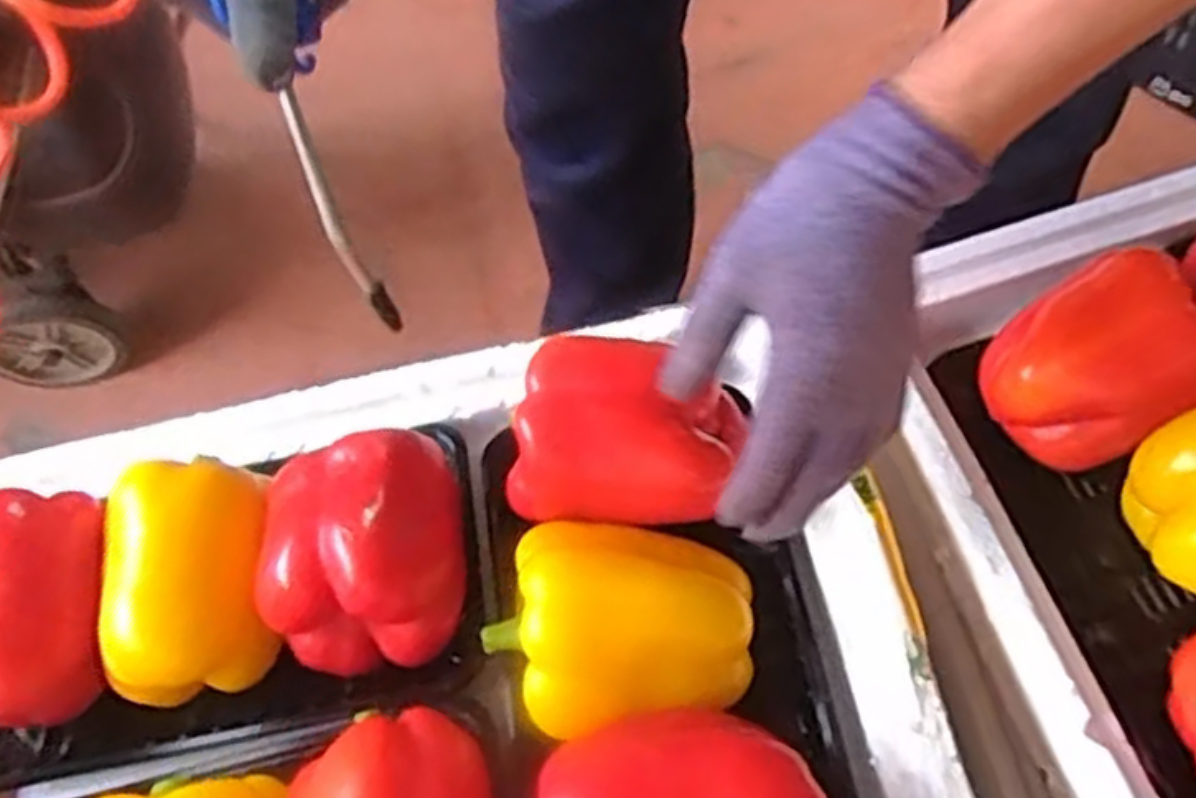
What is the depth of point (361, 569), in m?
0.44
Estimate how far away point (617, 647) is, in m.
0.41
